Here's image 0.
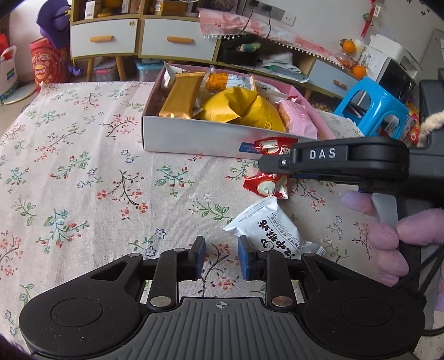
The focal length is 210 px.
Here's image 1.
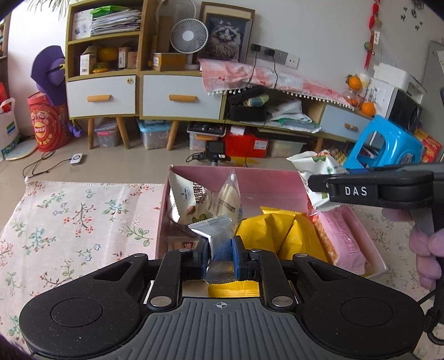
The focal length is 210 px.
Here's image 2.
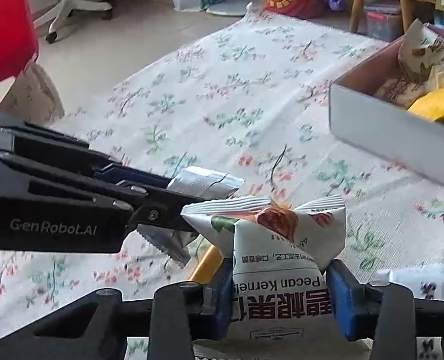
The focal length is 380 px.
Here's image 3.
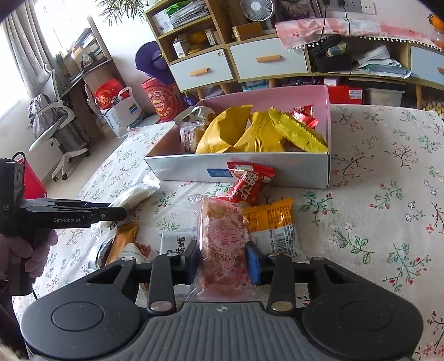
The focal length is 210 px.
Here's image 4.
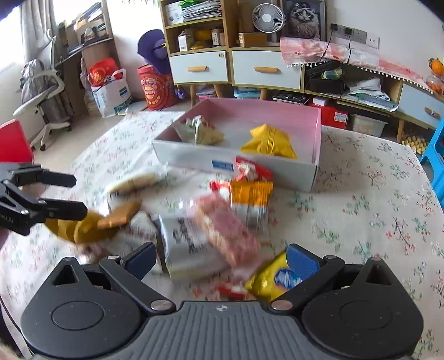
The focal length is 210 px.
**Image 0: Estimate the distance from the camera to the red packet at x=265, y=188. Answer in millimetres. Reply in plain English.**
About 210 mm.

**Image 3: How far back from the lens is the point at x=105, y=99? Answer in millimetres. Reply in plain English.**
I'd say 1339 mm.

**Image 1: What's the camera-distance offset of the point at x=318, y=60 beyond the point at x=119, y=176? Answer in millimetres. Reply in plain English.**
By about 201 mm.

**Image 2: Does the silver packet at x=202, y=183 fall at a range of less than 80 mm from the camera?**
No

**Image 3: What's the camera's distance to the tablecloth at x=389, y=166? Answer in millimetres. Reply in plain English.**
I'd estimate 190 mm.

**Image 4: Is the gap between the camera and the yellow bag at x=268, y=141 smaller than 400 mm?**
Yes

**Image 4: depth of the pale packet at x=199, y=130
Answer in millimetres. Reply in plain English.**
Close to 317 mm.

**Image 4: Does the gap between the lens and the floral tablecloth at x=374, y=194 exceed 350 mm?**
No

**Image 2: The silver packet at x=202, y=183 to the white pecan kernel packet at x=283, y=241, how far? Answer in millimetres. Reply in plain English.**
I'd say 79 mm.

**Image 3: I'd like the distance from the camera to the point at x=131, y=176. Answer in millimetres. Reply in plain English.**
Its depth is about 369 mm.

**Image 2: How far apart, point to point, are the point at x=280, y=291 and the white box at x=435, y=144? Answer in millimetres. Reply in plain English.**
Best guess: 172 mm.

